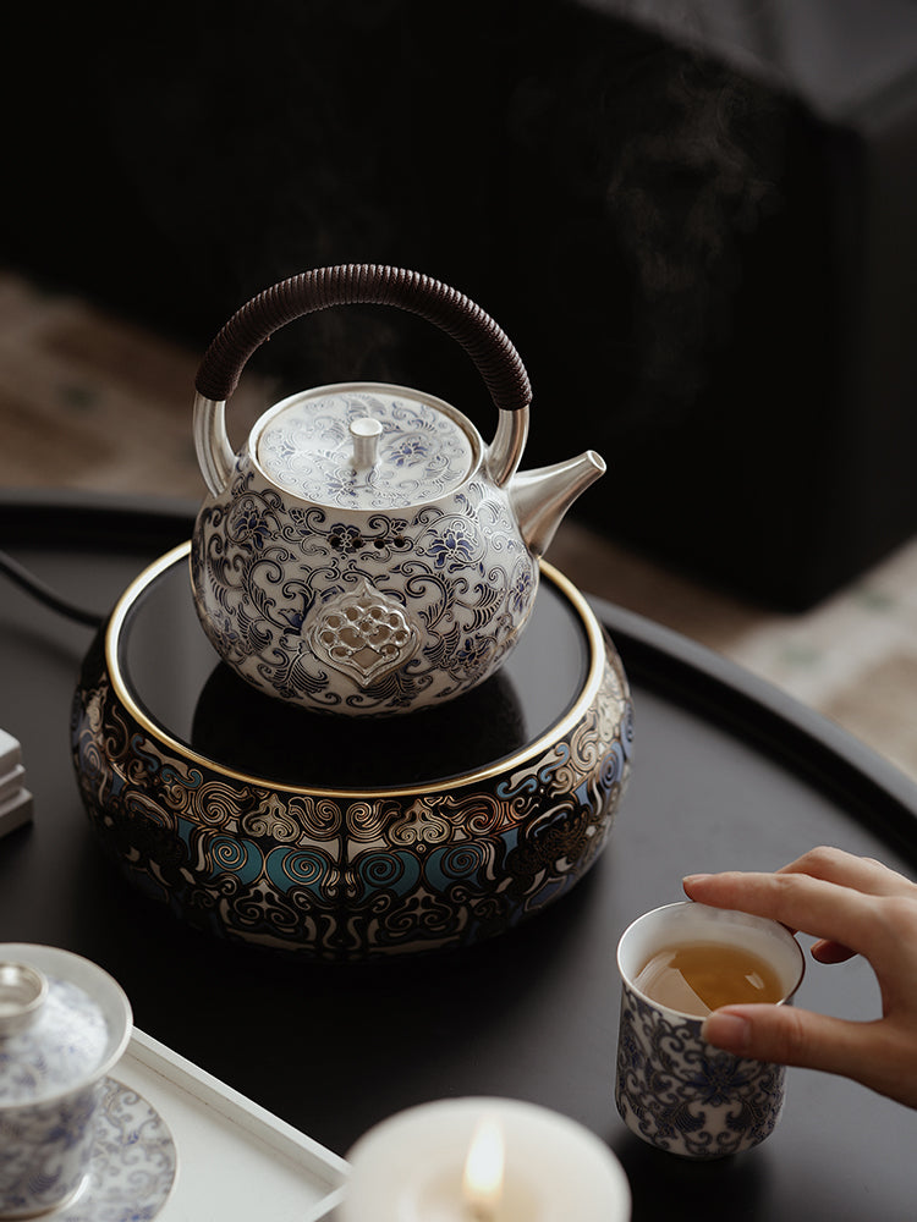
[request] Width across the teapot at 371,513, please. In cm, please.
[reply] 16.3 cm
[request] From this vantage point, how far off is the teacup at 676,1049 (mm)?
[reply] 773 mm
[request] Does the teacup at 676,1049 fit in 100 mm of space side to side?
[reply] yep
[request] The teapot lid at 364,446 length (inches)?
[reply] 3.3 in
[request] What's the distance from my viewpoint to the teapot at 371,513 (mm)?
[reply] 842 mm
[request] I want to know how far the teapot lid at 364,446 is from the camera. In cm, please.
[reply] 85.5 cm
